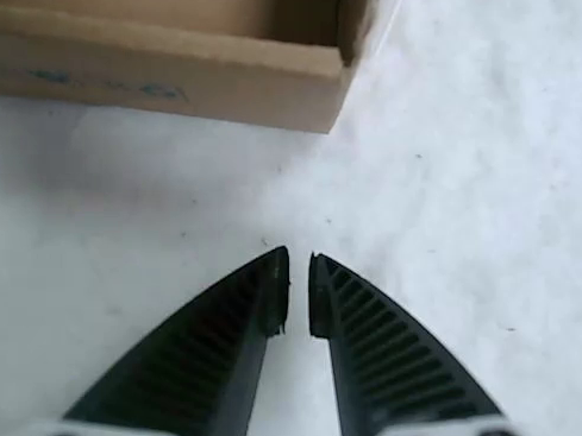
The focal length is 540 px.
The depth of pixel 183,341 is 106 millimetres.
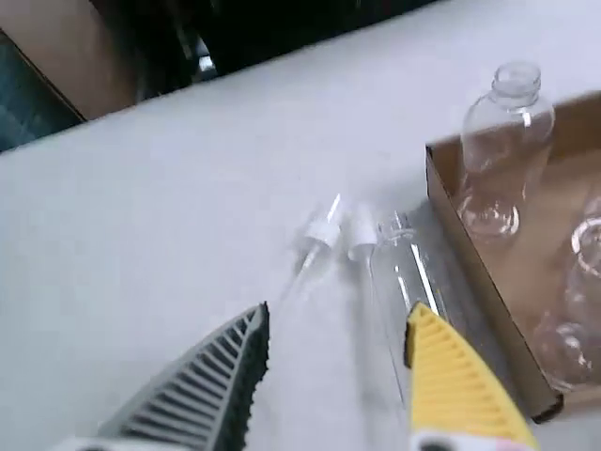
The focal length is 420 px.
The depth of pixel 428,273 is 266 millimetres.
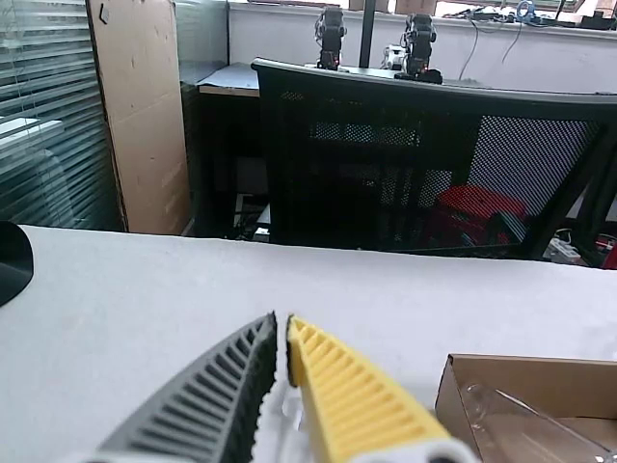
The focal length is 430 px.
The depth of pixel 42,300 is 460 millimetres.
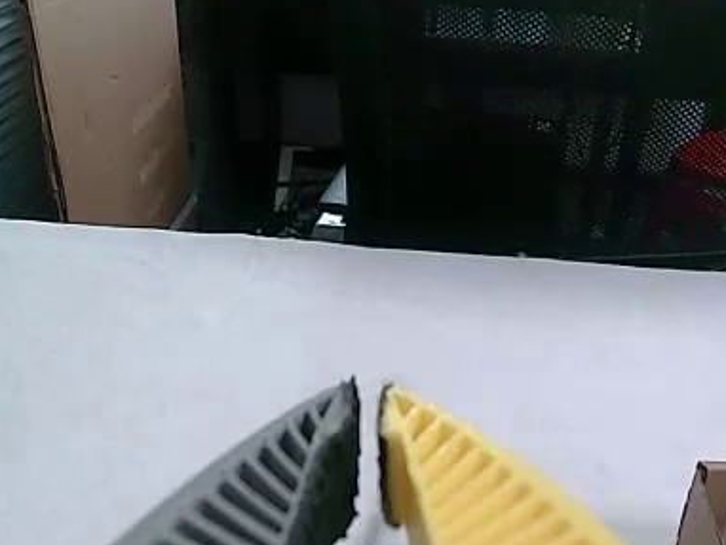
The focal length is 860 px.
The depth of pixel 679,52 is 675 millimetres.
